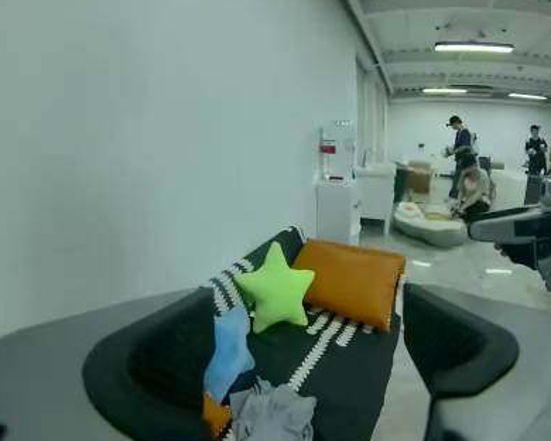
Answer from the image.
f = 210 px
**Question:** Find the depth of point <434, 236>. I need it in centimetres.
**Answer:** Close to 204.9 cm.

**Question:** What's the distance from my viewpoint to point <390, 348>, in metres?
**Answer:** Approximately 0.780 m.

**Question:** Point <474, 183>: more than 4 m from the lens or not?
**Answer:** nope

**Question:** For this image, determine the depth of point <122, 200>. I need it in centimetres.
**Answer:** That's 56.7 cm.

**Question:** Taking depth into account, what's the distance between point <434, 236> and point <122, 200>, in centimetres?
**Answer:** roughly 268.7 cm

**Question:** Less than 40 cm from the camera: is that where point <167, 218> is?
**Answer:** nope

